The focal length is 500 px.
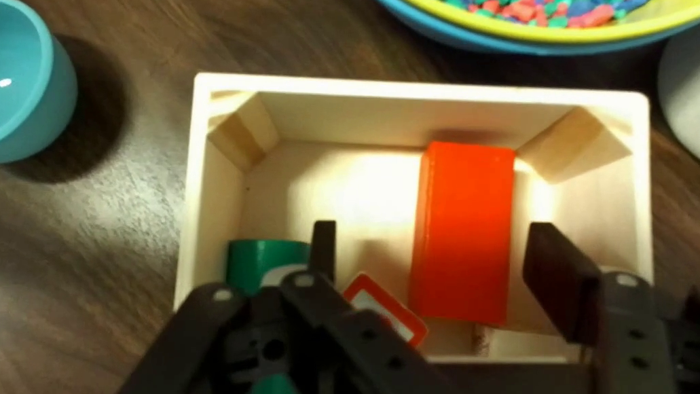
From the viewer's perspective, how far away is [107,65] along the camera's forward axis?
0.687 feet

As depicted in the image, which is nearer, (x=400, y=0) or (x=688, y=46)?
(x=400, y=0)

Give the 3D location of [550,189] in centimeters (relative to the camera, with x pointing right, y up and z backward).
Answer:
(8.1, 0.3, -20.2)

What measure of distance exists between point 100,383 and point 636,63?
25.5 cm

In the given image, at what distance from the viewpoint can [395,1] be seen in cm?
14.4

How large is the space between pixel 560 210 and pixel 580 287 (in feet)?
0.226

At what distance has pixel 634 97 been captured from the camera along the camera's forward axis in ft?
0.475

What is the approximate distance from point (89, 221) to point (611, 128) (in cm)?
19.2

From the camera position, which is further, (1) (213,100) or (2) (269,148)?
(2) (269,148)

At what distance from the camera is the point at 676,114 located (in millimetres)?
200

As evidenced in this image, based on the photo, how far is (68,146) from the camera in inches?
8.02

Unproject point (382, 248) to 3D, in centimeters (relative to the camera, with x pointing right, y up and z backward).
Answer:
(1.3, -2.1, -19.8)

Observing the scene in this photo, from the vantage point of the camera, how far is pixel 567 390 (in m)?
0.089

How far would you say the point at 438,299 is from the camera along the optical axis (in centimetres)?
16.7

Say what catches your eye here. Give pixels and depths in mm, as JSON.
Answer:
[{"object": "red block", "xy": [466, 228], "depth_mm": 170}, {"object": "green cylinder", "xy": [265, 259], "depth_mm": 164}]

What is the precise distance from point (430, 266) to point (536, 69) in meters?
0.105

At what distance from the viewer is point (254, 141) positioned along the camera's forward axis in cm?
17.8

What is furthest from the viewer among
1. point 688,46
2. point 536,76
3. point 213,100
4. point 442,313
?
point 536,76
